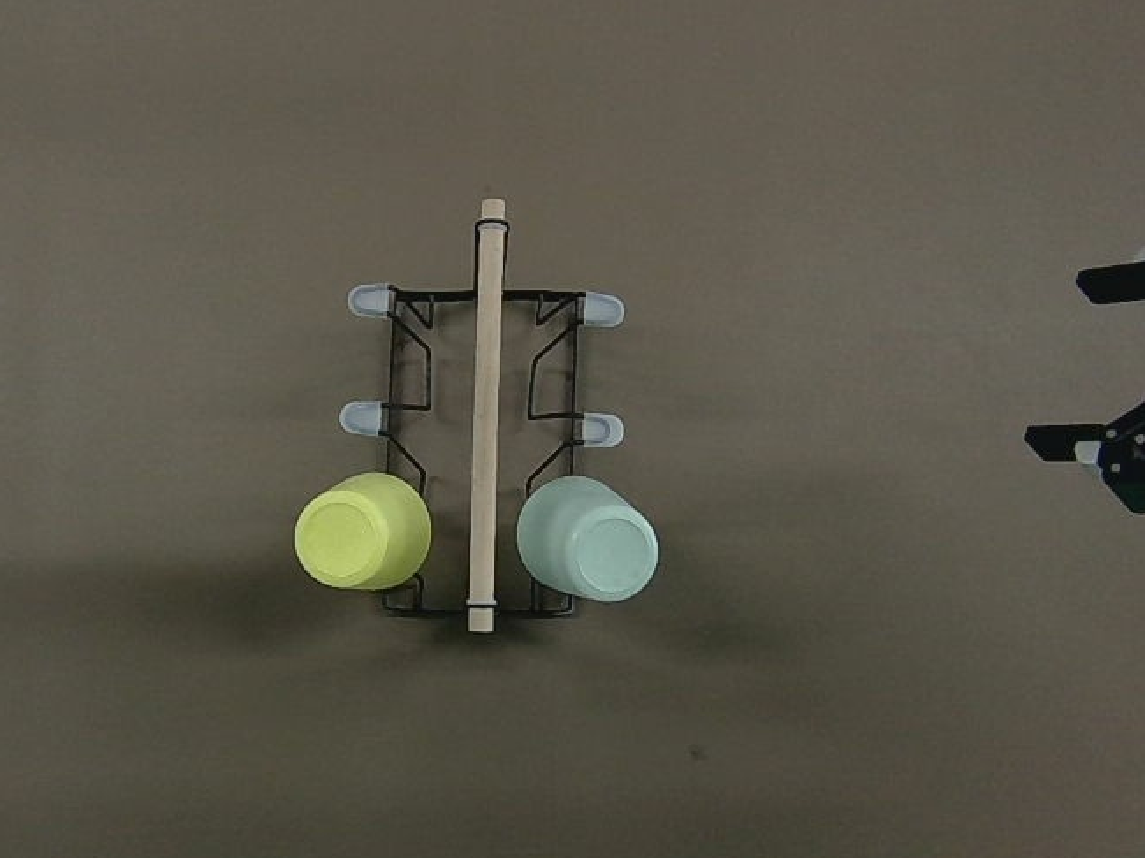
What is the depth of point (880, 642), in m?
0.843
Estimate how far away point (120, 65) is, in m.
0.888
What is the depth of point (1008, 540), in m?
0.848
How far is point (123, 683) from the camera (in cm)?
84.1
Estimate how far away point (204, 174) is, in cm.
88.3
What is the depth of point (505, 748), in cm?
83.6
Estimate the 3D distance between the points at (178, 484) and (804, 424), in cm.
44.6
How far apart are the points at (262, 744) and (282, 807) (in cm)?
4.5
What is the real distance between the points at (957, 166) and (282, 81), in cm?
50.0
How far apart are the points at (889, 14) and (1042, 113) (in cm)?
13.3
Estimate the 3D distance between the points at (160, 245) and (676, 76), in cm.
39.8
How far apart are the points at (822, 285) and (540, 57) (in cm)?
26.6
